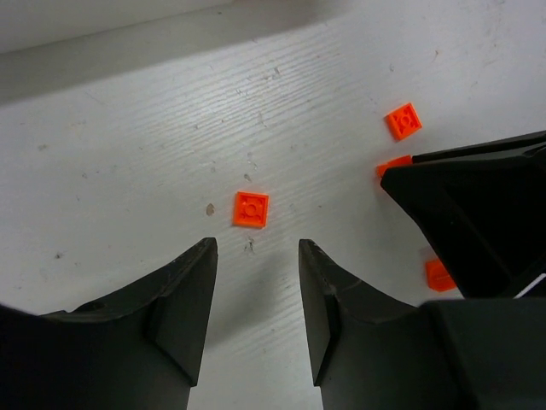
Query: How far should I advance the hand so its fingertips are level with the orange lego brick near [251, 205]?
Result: Something like 2.6 centimetres.
